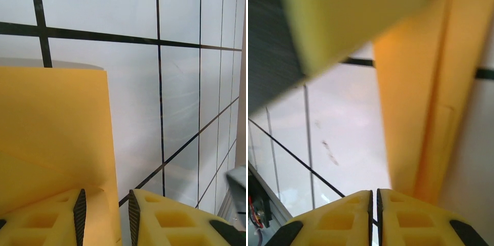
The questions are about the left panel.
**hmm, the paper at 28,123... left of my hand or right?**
Confirmed: left.

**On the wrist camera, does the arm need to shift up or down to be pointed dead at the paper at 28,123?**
Up, in its own frame.

